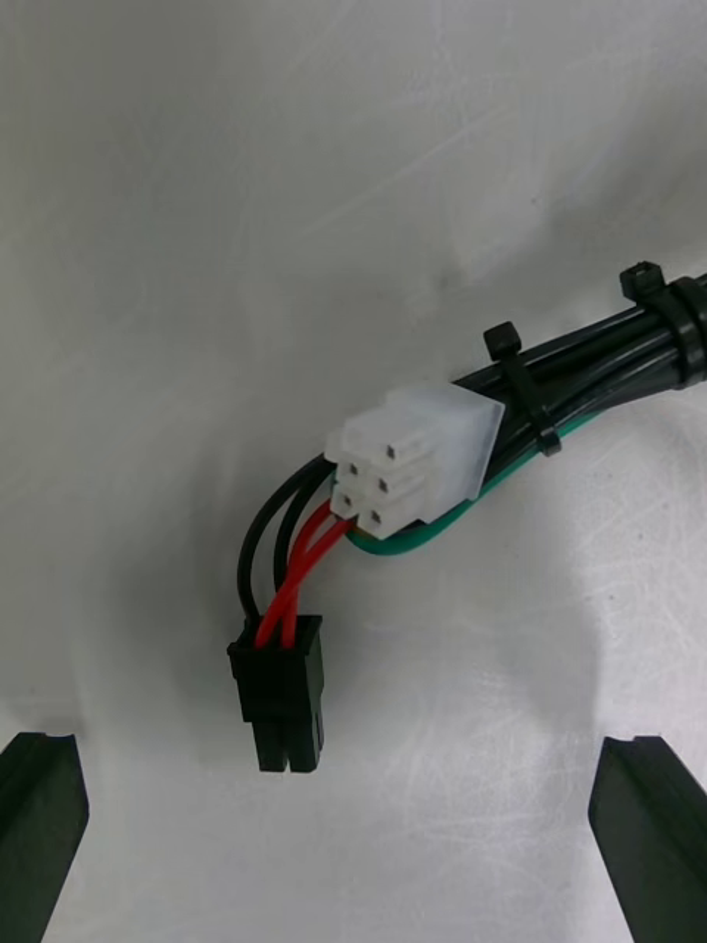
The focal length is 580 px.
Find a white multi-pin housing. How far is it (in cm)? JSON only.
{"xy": [411, 458], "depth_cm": 6.3}
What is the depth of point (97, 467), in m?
0.098
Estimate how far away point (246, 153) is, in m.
0.087
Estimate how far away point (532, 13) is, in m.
0.084
